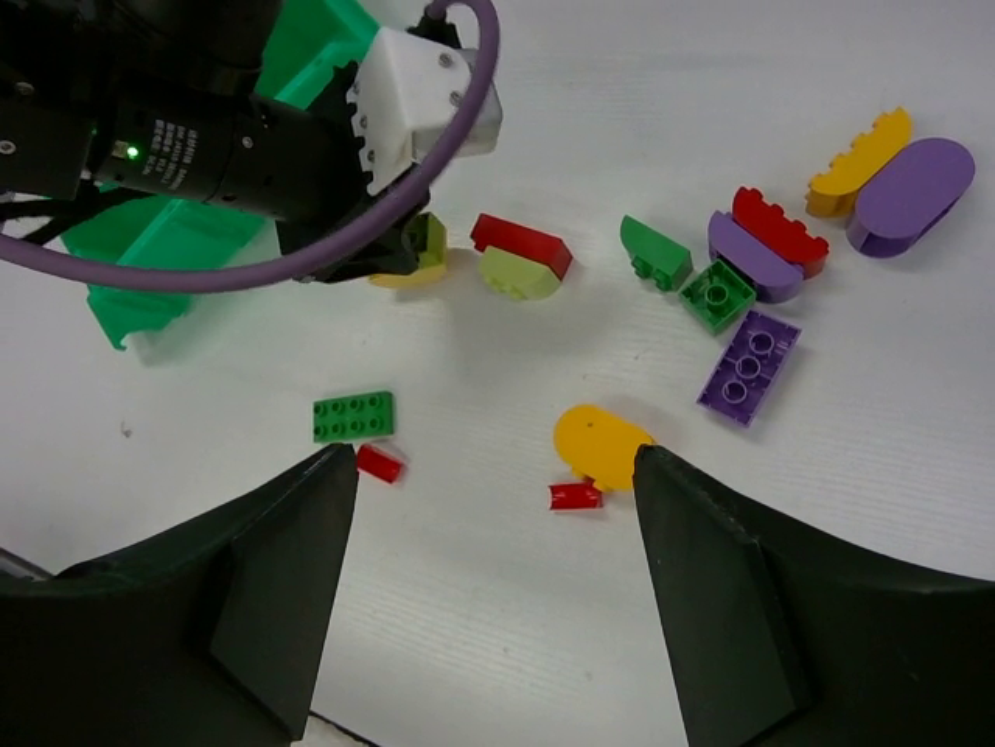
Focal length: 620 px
the yellow rounded lego at (596, 442) left or right of hand	right
left or right from the gripper to the green brick at (717, 296)	right
the green brick at (717, 296) forward offset from the gripper tips along the approach axis	0.196 m
fingertip plane to the yellow rounded lego at (596, 442)	0.122 m
